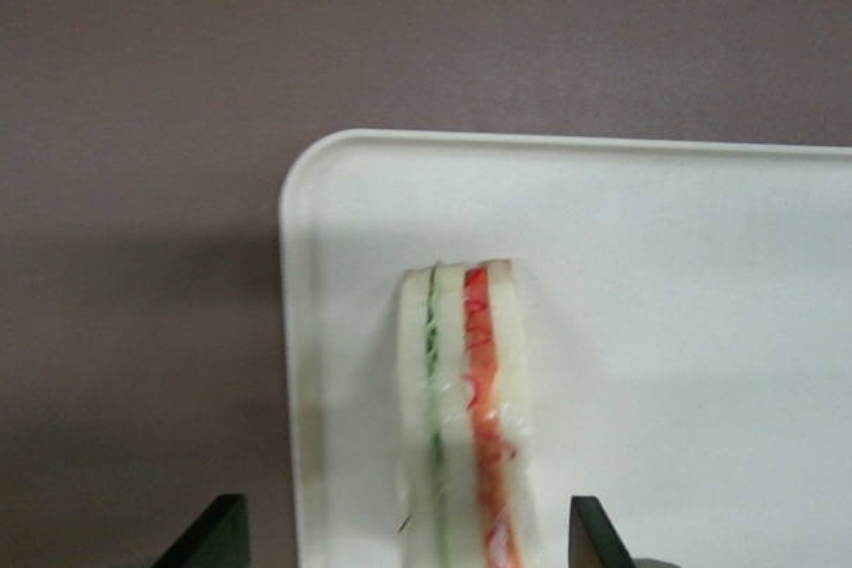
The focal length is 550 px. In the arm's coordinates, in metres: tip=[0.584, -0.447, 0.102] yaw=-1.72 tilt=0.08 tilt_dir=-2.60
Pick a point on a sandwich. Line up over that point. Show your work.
Sandwich: at (468, 461)
Spot straight below the gripper: (414, 451)
Gap right in the picture ≈ 0.019 m
Gap up in the picture ≈ -0.002 m
Picture right, in the arm's axes = (cos(yaw), sin(yaw)) = (cos(-1.72), sin(-1.72)) = (-0.149, -0.989)
Picture up, in the arm's axes = (-sin(yaw), cos(yaw)) = (0.989, -0.149)
Move = gap right × picture right + gap up × picture up = 0.019 × (-0.149, -0.989) + (-0.002) × (0.989, -0.149) = (-0.005, -0.018) m
Target = tip + move = (0.584, -0.447) + (-0.005, -0.018) = (0.579, -0.465) m
Distance to move = √((-0.005)² + (-0.018)²) = 0.019 m
Lined up before the move (within 0.02 m)? 0.019 < 0.02, so yes
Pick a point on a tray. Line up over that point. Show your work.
Tray: at (731, 294)
Spot straight below the gripper: (414, 451)
Gap right in the picture ≈ 0.148 m
Gap up in the picture ≈ 0.044 m
Picture right, in the arm's axes = (cos(yaw), sin(yaw)) = (cos(-1.72), sin(-1.72)) = (-0.149, -0.989)
Picture up, in the arm's axes = (-sin(yaw), cos(yaw)) = (0.989, -0.149)
Move = gap right × picture right + gap up × picture up = 0.148 × (-0.149, -0.989) + 0.044 × (0.989, -0.149) = (0.021, -0.153) m
Target = tip + move = (0.584, -0.447) + (0.021, -0.153) = (0.605, -0.600) m
Distance to move = √(0.021² + (-0.153)²) = 0.154 m
Lined up before the move (within 0.02 m)? 0.154 ≥ 0.02, so no
